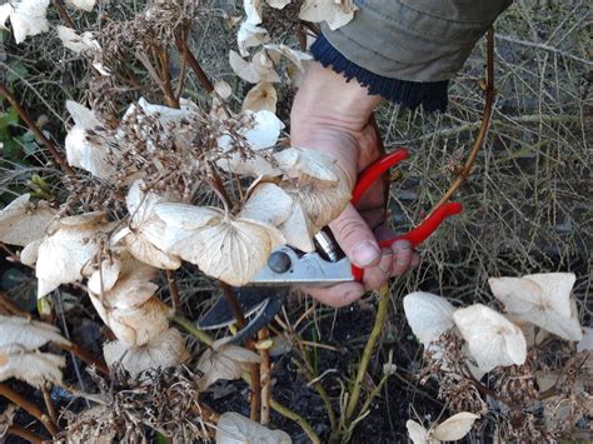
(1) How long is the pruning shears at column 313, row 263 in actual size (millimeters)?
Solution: 190 millimetres
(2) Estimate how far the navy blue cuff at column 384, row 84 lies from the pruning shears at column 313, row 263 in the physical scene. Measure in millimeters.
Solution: 130 millimetres
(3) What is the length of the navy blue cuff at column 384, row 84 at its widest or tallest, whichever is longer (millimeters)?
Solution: 99 millimetres
